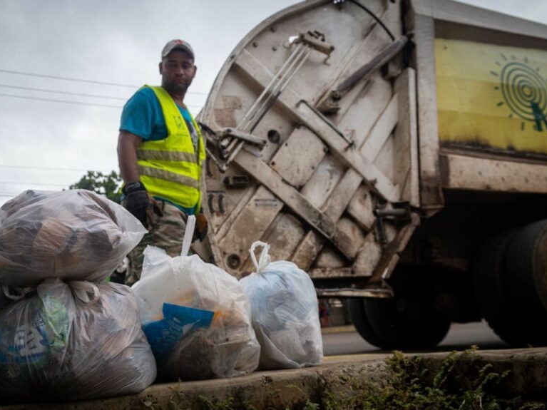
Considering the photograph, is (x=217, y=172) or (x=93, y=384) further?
(x=217, y=172)

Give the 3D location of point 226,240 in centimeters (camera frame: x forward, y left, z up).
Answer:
(337, 28, -21)

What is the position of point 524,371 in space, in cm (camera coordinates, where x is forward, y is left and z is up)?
(176, -75, -50)

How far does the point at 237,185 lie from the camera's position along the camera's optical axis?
11.4 ft

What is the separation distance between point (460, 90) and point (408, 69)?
1.74ft

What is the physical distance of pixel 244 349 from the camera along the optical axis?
5.95 feet

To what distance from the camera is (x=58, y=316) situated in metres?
1.34

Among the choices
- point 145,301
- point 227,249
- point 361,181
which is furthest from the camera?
point 361,181

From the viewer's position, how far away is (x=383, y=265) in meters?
3.93

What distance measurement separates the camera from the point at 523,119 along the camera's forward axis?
4755 millimetres

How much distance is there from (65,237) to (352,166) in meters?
2.77

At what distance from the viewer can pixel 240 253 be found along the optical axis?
3.38 meters

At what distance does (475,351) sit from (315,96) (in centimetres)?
235

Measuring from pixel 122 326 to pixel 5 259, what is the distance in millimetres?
338

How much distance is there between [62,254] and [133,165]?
1509mm

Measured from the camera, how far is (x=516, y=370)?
70.0 inches

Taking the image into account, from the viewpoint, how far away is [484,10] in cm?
483

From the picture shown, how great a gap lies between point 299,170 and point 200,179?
2.53 ft

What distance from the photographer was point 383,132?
4.15 m

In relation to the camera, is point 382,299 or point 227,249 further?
point 382,299

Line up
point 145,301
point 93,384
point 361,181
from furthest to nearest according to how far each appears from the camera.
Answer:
point 361,181 → point 145,301 → point 93,384

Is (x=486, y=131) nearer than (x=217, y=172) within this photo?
No

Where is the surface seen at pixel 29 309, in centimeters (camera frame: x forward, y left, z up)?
(135, 60, -26)
